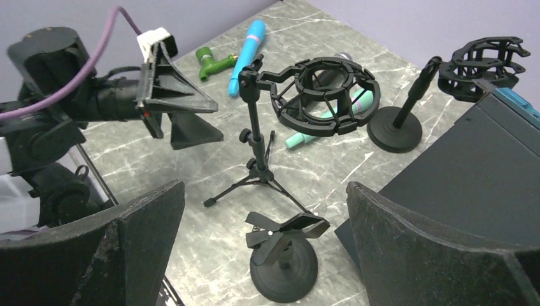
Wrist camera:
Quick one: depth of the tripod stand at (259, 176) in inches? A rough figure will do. 19 inches from the camera.
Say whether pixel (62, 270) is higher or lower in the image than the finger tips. Pixel (62, 270) is lower in the image.
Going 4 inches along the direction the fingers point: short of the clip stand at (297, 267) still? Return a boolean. False
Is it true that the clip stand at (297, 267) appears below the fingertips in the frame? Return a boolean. True.
